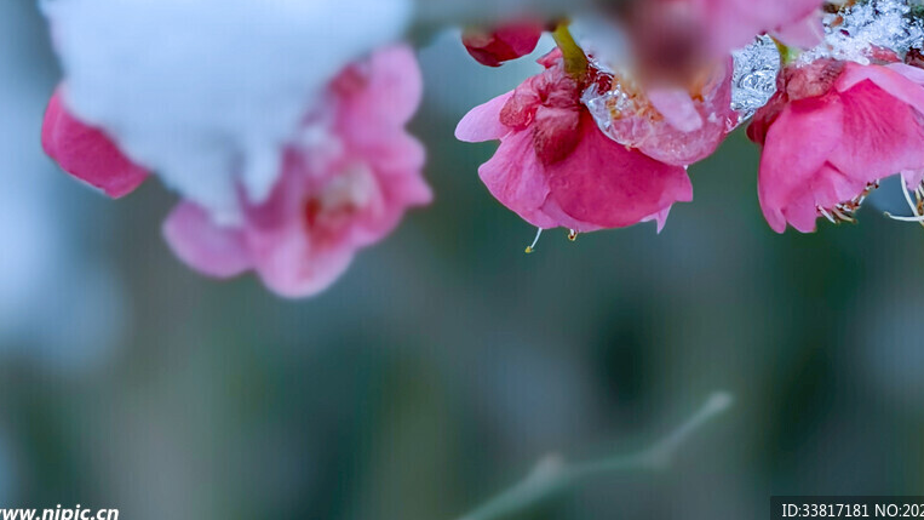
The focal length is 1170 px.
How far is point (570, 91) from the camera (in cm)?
17.3
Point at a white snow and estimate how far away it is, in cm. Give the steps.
Pixel: (212, 49)
Edge pixels: (66, 72), (411, 17)
Size in pixels = √((411 - 66)² + (72 - 17)²) = 349 px
Physical size ≈ 3.3 cm
Distance from the camera = focal length × physical size / size in pixels = 1170 × 3.3 / 349 = 11.1 cm
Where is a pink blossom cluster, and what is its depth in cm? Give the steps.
Pixel: (308, 192)
Edge pixels: (69, 173), (423, 161)
Size in pixels = √((423 - 69)² + (173 - 161)²) = 354 px
Physical size ≈ 3.7 cm
Distance from the camera = focal length × physical size / size in pixels = 1170 × 3.7 / 354 = 12.2 cm
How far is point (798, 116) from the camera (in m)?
0.175
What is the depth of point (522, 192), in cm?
17.7
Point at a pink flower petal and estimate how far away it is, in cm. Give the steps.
Pixel: (86, 150)
Edge pixels: (45, 113), (132, 190)
Size in pixels = √((132 - 45)² + (190 - 113)²) = 116 px
Physical size ≈ 1.3 cm
Distance from the camera = focal length × physical size / size in pixels = 1170 × 1.3 / 116 = 13.1 cm
